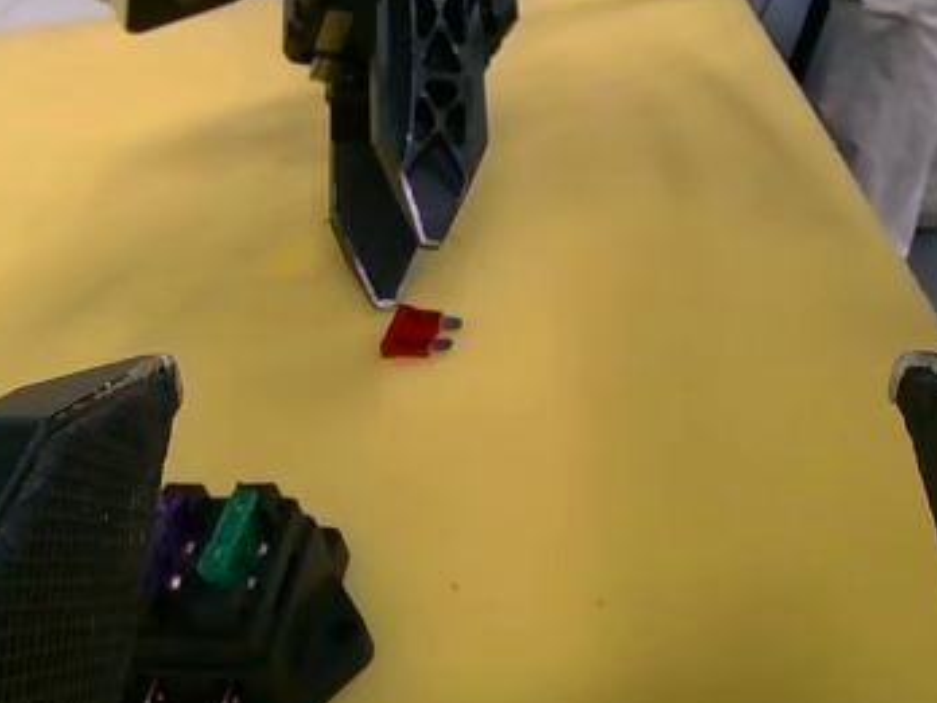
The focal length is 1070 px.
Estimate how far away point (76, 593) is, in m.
0.076
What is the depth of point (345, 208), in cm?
30.4
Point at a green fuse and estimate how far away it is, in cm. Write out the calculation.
Position in the image: (232, 553)
Edges: (216, 587), (257, 499)
Size in the image = √((257 - 216)² + (587 - 499)²) = 97 px
True size ≈ 1.7 cm
Depth = focal length · true size / size in the image = 1070 · 1.7 / 97 = 18.8 cm
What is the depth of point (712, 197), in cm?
30.5
